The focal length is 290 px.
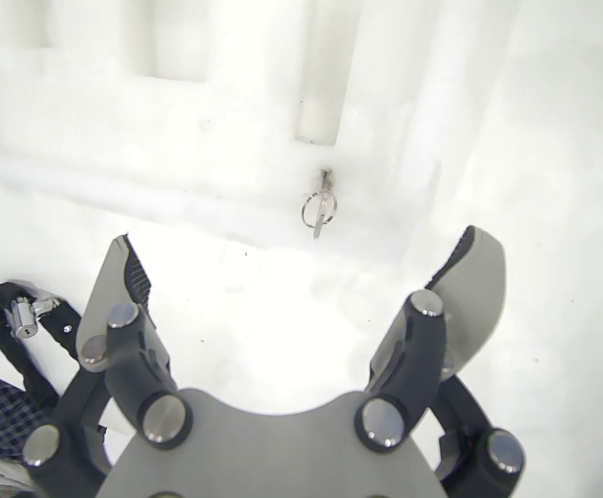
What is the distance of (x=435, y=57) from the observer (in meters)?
0.119

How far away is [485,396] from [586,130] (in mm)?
208

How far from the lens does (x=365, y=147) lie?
143mm

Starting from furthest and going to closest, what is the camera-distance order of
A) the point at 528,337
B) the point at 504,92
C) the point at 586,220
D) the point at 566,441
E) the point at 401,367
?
the point at 566,441 > the point at 528,337 > the point at 586,220 > the point at 504,92 > the point at 401,367

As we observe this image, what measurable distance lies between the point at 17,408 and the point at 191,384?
57.3cm

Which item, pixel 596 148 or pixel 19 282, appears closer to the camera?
pixel 596 148

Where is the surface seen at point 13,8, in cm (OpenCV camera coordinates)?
(-17.2, -14.2, 13.5)

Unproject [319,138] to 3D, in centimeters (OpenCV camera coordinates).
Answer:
(0.8, -5.7, 14.7)

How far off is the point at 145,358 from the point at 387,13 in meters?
0.157

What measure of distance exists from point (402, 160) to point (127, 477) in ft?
0.485

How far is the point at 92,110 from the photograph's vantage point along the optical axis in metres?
0.157

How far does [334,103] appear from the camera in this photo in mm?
138

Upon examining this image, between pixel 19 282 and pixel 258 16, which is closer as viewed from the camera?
pixel 258 16

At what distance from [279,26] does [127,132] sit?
10.6 cm

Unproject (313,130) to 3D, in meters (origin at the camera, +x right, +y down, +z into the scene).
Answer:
(0.005, -0.061, 0.145)

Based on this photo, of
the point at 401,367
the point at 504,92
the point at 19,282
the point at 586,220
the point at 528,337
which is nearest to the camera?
the point at 401,367

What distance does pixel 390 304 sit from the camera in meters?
0.222

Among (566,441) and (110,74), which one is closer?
(110,74)

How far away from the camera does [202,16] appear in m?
0.128

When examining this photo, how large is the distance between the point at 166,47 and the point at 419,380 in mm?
183

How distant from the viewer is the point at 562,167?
0.158 meters

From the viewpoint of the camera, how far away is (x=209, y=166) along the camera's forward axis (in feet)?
0.530

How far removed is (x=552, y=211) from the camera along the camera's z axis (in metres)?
0.170
